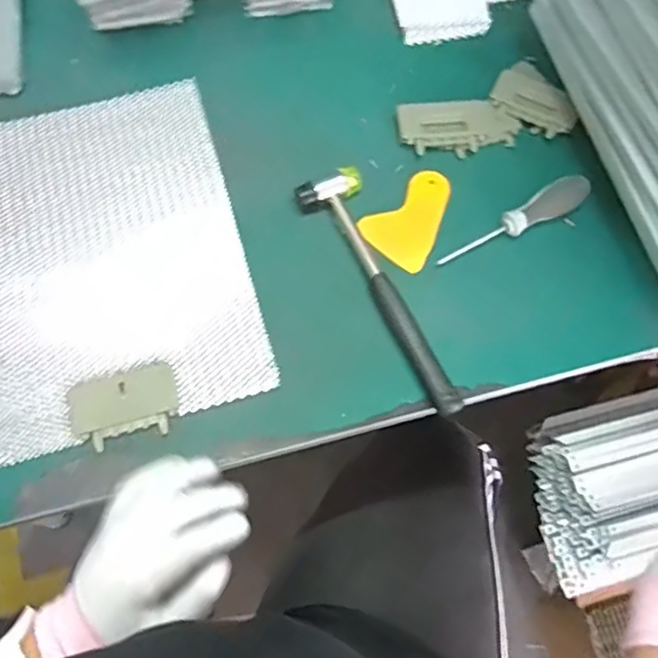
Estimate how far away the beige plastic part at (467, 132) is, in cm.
60.0
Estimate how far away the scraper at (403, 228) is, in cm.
57.3
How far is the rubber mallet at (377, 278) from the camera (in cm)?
53.4
